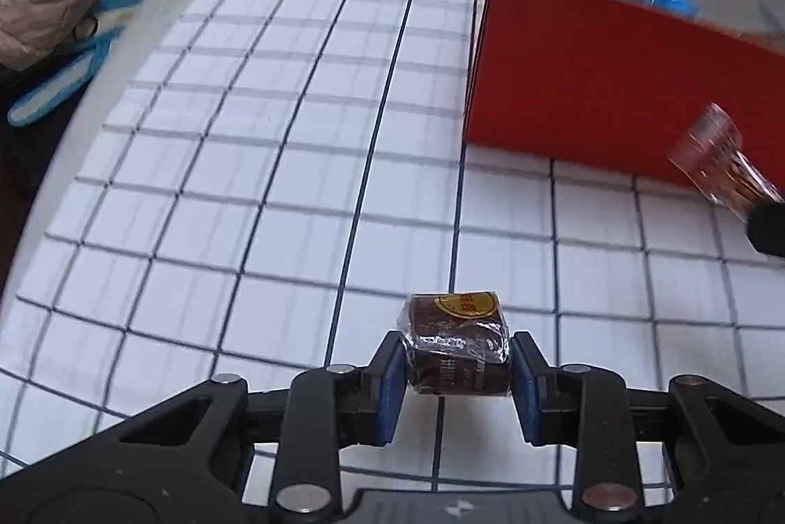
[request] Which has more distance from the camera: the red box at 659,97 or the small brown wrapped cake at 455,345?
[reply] the red box
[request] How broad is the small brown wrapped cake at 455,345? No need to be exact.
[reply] 0.03 metres
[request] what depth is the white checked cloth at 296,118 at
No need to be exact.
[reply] 0.28 metres
